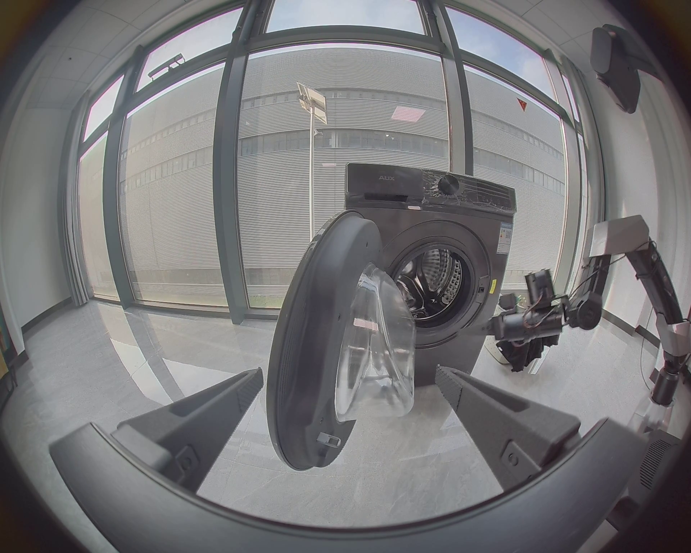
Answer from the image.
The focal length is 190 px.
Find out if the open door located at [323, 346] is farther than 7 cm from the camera Yes.
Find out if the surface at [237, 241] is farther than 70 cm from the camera Yes.
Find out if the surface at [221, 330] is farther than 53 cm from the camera Yes.
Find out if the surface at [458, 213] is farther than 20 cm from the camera Yes.
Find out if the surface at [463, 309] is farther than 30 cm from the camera Yes.
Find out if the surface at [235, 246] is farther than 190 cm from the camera No.
